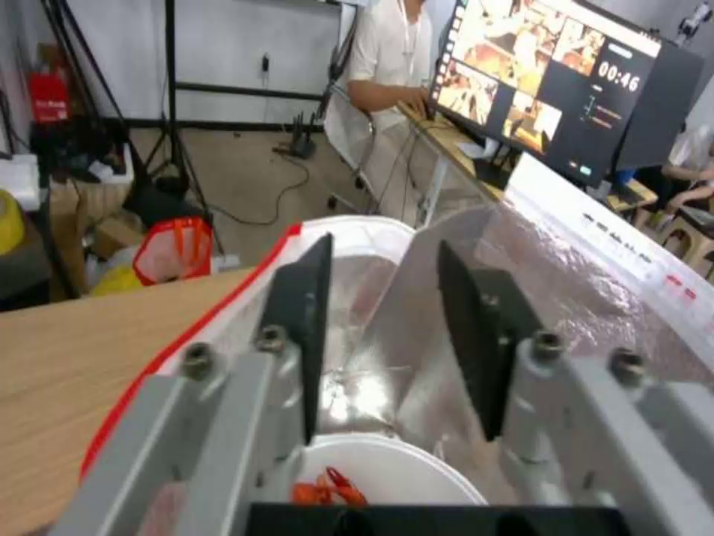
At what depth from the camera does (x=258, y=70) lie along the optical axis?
2.72 meters

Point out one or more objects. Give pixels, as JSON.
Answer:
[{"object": "white bowl", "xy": [401, 465]}]

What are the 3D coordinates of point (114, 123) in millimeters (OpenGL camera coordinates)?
(-1370, 615, -2064)

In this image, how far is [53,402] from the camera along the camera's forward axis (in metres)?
0.41

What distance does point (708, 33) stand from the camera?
399.5 cm

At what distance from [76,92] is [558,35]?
2.34 meters

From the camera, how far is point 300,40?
2.79 m

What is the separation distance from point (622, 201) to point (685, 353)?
1379 millimetres

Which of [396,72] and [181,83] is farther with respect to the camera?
[181,83]

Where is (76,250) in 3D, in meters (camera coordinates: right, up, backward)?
(-1.079, 0.045, -1.396)

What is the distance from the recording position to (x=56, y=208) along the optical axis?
1300 millimetres

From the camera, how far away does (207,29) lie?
2420mm

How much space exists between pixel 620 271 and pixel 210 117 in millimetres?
2854

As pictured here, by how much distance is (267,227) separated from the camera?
219.1cm

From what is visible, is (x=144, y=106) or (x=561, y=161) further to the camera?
(x=144, y=106)

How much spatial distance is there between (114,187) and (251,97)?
1307 mm

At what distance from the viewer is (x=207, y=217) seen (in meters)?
1.77

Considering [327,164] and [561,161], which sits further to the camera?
[327,164]
